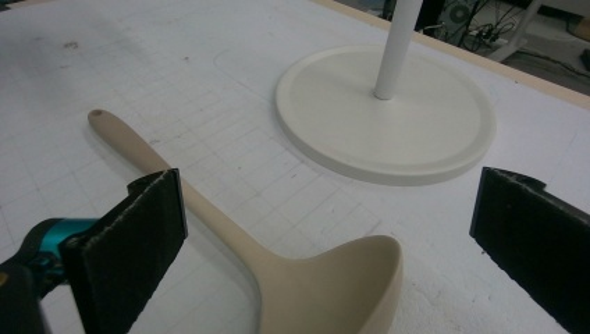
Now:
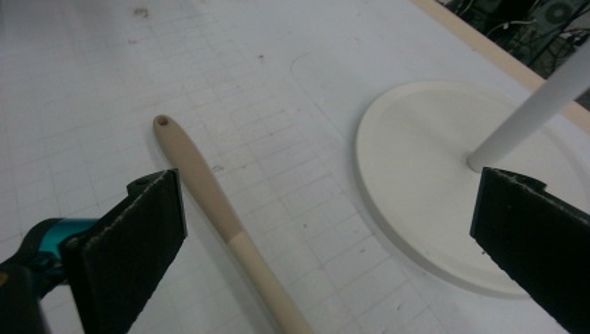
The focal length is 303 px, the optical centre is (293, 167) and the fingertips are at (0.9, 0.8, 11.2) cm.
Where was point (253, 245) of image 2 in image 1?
[195, 191]
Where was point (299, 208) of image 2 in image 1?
[233, 156]
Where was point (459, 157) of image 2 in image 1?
[367, 93]
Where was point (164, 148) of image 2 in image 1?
[101, 134]
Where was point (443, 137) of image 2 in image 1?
[351, 82]
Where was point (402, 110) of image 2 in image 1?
[313, 71]
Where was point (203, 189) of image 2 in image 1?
[143, 158]
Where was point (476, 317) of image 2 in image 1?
[403, 203]
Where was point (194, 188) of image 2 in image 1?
[133, 158]
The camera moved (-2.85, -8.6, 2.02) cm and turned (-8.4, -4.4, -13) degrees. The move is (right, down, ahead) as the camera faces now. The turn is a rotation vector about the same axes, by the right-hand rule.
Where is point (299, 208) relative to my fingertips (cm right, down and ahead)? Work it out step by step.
Match in image 1: (233, 156)
Lens distortion: small
Corrected for the turn = (233, 156) rotated by (8.4, 4.4, 13) degrees = (265, 101)
Parallax in y = 101 - 208 = -107 px
Pixels from centre = 101 - 167 = -66 px
Depth = (focal length × move down - pixels from centre × move ahead) / parallax = (303 × (-8.6) - (-66) × 2.02) / (-107) = (-2605.8 - (-133.32)) / (-107) = -2472.48 / (-107) = 23.1 cm
Right of the camera = (x - centre x) × depth / focal length = (299 - 293) × 23.1 / 303 = 0.5 cm
Down from the camera = (y - centre y) × depth / focal length = (208 - 167) × 23.1 / 303 = 3.1 cm
Offset = (right, down, depth) - fingertips = (0.5, 3.1, 23.1) - (0.9, 0.8, 11.2) = (-0.4, 2.3, 11.9) cm
Between the fingers? no
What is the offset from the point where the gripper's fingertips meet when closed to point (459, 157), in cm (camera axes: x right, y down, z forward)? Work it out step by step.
Match in image 1: (367, 93)
Lens distortion: small
Corrected for the turn = (367, 93) rotated by (8.4, 4.4, 13) degrees = (417, 65)
Parallax in y = 65 - 157 = -92 px
Pixels from centre = 65 - 167 = -102 px
Depth = (focal length × move down - pixels from centre × move ahead) / parallax = (303 × (-8.6) - (-102) × 2.02) / (-92) = (-2605.8 - (-206.04)) / (-92) = -2399.76 / (-92) = 26.1 cm
Right of the camera = (x - centre x) × depth / focal length = (459 - 293) × 26.1 / 303 = 14.3 cm
Down from the camera = (y - centre y) × depth / focal length = (157 - 167) × 26.1 / 303 = -0.9 cm
Offset = (right, down, depth) - fingertips = (14.3, -0.9, 26.1) - (0.9, 0.8, 11.2) = (13.4, -1.7, 14.9) cm
Between the fingers? no
